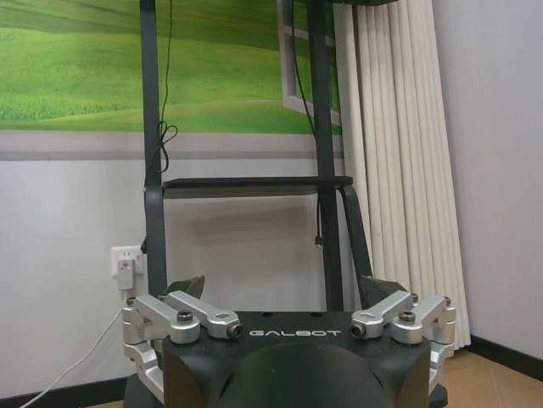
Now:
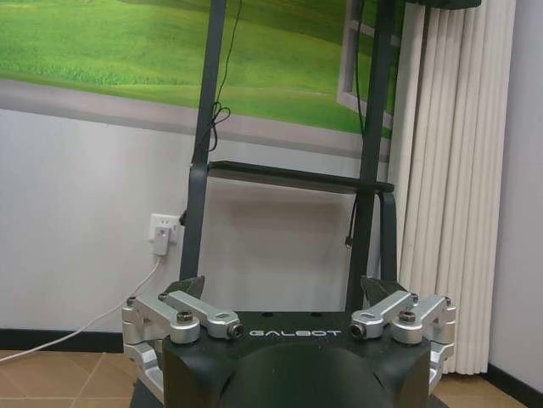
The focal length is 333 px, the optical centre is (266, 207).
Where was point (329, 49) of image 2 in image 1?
[268, 56]
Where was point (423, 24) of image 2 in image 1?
[353, 21]
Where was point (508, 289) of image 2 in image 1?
[475, 260]
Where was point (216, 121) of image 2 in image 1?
[164, 141]
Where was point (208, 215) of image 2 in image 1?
[171, 239]
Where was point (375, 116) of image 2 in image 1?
[323, 115]
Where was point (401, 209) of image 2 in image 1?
[363, 201]
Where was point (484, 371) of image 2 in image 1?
[468, 343]
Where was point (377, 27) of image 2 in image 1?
[310, 30]
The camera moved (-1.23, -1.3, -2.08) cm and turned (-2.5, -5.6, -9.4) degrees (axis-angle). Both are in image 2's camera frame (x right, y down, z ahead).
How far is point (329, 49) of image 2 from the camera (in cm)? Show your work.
Same point in image 1: (268, 56)
Lens distortion: small
Without the rotation = (268, 56) rotated by (2.5, 5.6, 9.4) degrees = (328, 42)
Shift in y = 42 - 49 = -7 px, too small to triangulate
Estimated depth ≈ 111.4 cm
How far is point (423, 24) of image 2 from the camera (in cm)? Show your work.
Same point in image 1: (353, 21)
Lens distortion: small
Without the rotation = (353, 21) rotated by (2.5, 5.6, 9.4) degrees = (424, 15)
Shift in y = 15 - 24 = -9 px, too small to triangulate
Estimated depth ≈ 104.8 cm
